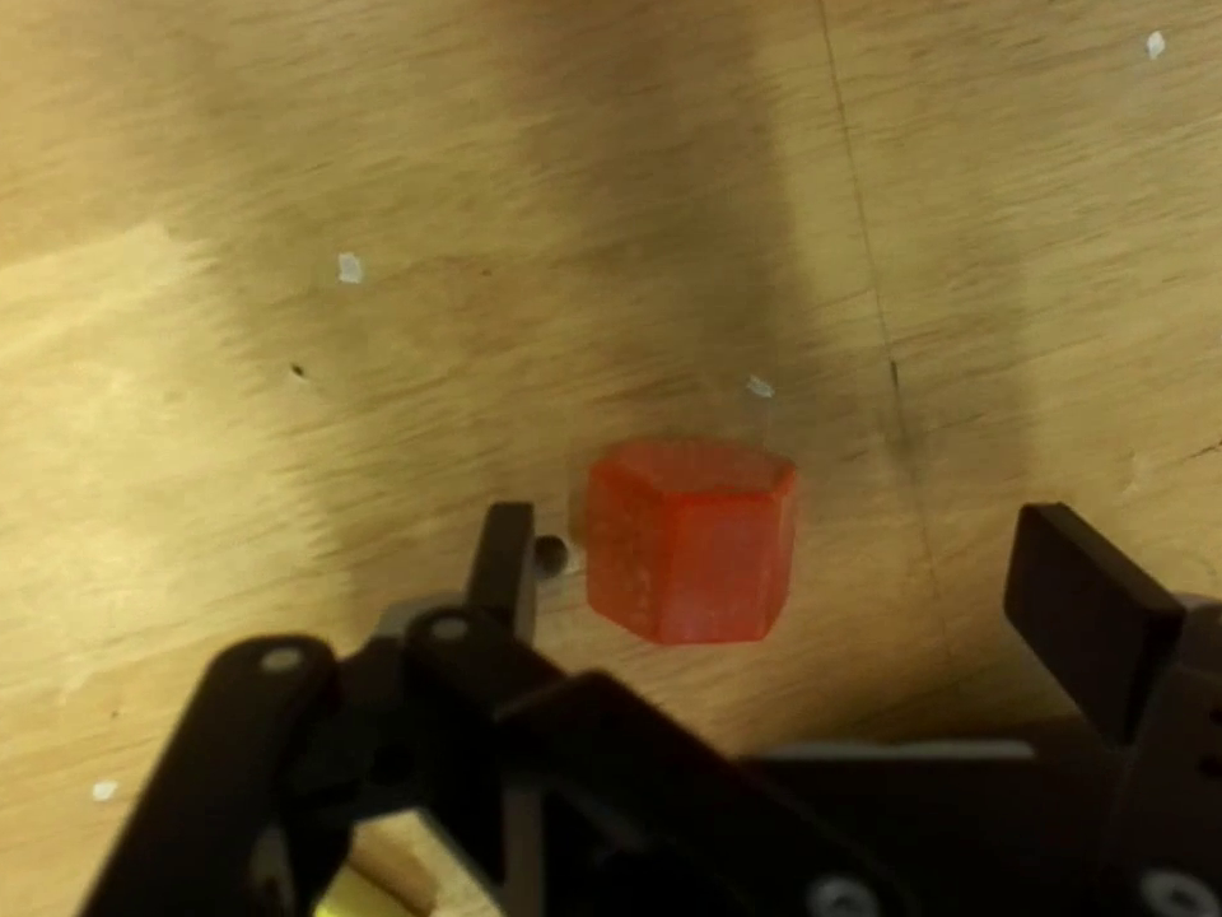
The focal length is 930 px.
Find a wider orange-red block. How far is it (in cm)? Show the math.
Location: (689, 501)
Endpoints: (584, 538), (791, 544)
Size in the image = √((791 - 584)² + (544 - 538)²) = 207 px
Real size ≈ 3.7 cm
Distance from the camera = focal length × real size / size in the image = 930 × 3.7 / 207 = 16.6 cm
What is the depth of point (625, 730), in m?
0.089
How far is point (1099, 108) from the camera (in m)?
0.184
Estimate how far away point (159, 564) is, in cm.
18.0
